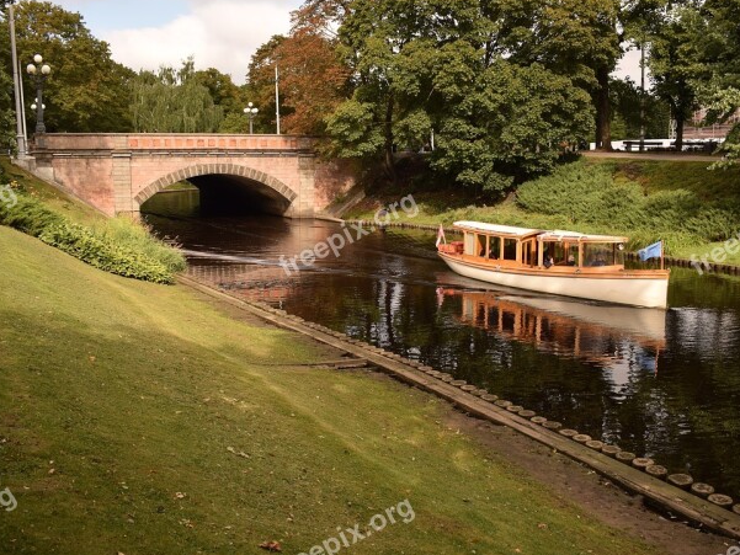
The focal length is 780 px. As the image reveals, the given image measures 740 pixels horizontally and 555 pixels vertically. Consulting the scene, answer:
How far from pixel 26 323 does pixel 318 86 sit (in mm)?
54189

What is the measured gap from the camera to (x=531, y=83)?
5724 cm

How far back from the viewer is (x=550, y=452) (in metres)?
17.2

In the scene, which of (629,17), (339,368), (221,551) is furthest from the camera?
(629,17)

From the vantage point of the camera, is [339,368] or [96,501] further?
[339,368]

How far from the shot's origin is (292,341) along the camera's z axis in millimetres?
25567

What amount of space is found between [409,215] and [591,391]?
43507mm

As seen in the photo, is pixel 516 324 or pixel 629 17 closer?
pixel 516 324

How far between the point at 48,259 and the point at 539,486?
19.6 metres

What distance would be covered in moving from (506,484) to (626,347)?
14002 mm

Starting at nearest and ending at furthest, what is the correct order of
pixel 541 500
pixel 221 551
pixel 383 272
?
pixel 221 551 → pixel 541 500 → pixel 383 272

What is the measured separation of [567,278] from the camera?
119 ft

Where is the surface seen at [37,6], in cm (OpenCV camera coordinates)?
(-3314, -2701, 7793)

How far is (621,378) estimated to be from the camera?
23739 millimetres

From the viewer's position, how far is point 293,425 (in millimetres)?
15545

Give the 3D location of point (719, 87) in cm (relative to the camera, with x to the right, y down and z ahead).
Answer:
(1862, -1010, 4146)

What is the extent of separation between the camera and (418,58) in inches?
2331

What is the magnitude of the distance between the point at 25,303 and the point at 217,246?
34562mm

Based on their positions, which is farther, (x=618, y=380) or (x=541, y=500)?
(x=618, y=380)

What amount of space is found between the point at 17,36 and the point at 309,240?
40.6 m

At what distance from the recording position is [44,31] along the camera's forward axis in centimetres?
7826

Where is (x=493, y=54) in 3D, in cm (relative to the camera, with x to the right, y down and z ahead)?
(972, -1759, 6153)

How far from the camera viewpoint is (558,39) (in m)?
56.5
